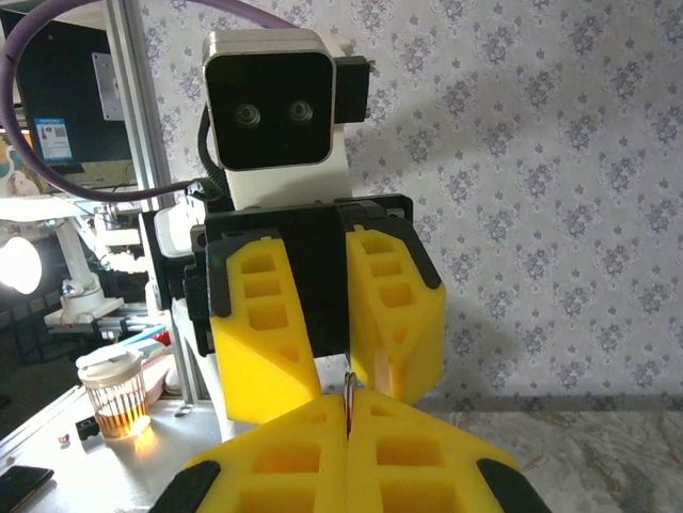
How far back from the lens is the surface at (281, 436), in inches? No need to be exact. around 3 inches
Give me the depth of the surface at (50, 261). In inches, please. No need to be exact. around 47 inches
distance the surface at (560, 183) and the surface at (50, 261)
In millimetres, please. around 1299 millimetres
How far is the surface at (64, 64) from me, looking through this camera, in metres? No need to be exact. around 0.68 metres
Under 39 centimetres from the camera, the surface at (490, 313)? no
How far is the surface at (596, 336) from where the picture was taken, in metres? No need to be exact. around 0.67 metres
